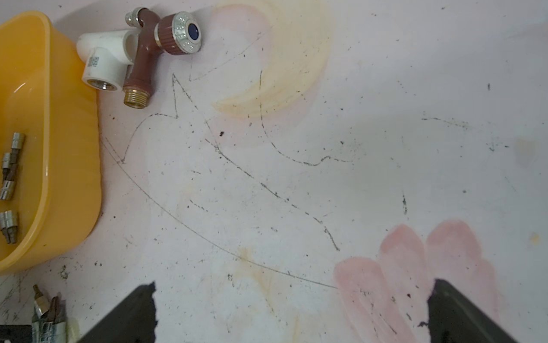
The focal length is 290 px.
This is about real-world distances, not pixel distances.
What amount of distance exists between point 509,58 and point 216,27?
0.267 metres

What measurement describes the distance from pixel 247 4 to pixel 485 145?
0.826ft

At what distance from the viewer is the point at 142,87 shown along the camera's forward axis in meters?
0.295

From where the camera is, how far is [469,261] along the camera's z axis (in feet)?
0.639

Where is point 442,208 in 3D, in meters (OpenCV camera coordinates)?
(0.120, 0.024, 0.204)

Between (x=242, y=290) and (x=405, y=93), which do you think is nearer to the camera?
(x=405, y=93)

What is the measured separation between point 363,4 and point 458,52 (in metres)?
0.092

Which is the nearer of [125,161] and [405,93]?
[405,93]

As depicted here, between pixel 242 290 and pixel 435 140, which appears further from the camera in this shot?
pixel 242 290

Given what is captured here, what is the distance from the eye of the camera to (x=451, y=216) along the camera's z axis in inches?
7.95

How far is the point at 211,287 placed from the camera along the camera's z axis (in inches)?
10.02

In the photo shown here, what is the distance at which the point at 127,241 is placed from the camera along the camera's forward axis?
291mm

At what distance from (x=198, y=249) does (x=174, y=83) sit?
0.161 m

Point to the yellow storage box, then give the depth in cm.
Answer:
(71, 130), 28.2 cm

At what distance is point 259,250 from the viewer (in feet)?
0.804

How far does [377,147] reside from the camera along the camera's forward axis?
22.6cm

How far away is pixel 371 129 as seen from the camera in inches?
9.02

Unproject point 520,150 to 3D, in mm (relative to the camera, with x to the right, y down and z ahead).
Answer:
(172, -14, 192)
